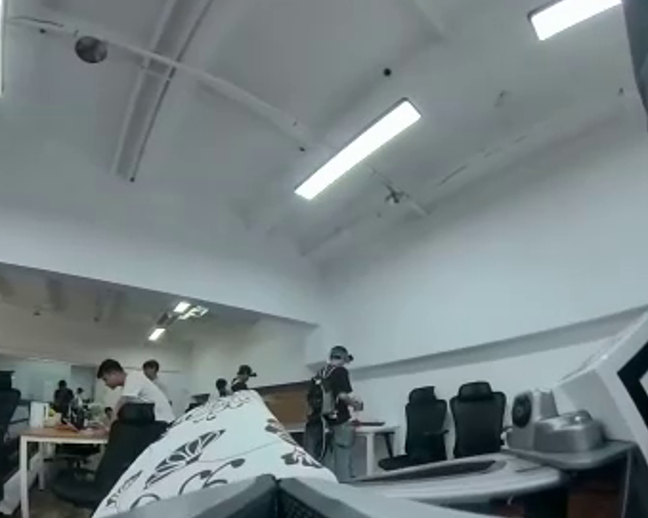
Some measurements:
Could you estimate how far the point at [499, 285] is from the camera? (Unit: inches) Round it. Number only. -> 104
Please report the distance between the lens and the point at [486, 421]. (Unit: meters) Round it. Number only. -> 2.13
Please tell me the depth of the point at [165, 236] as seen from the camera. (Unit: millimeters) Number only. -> 2843
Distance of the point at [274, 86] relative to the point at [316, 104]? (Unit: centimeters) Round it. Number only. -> 39
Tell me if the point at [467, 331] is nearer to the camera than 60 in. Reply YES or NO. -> NO
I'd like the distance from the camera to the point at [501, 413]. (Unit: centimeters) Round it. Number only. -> 210
